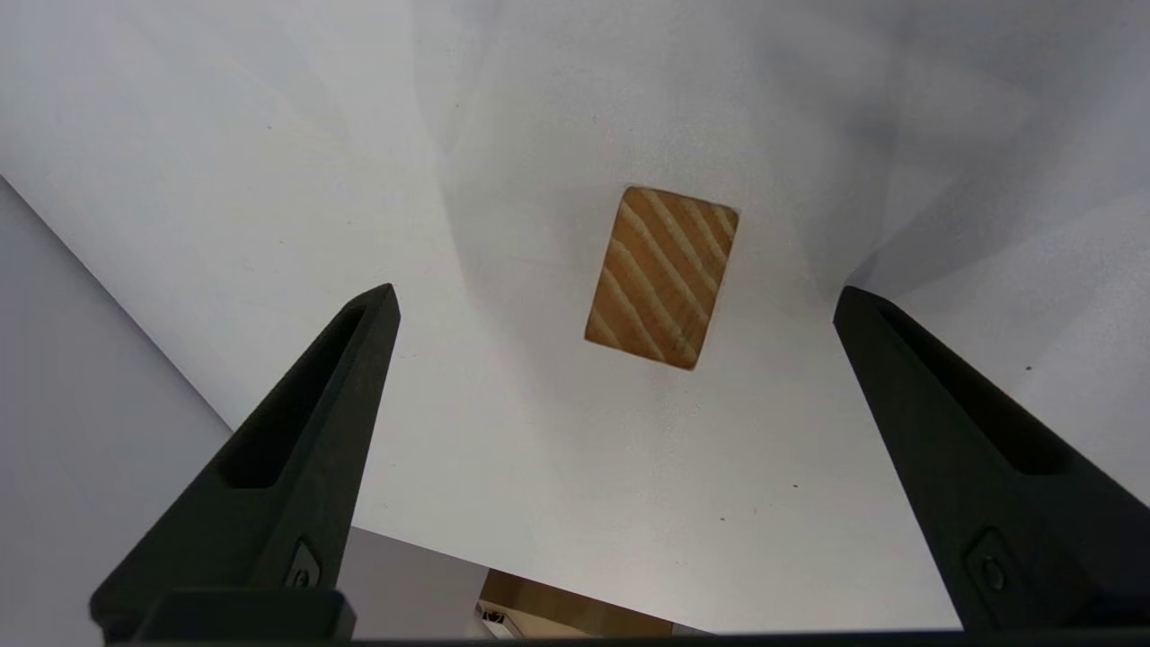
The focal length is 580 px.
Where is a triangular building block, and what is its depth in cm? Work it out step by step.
Position in the image: (662, 276)
Opposite edges: (639, 356), (684, 196)
Span in pixels = √((684 − 639)² + (356 − 196)²) = 166 px
True span ≈ 3.5 cm
Depth = focal length × true span ÷ span in pixels = 580 × 3.5 ÷ 166 = 12.2 cm
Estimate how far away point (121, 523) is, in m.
0.254
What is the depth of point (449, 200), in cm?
14.6
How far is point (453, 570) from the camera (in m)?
0.657
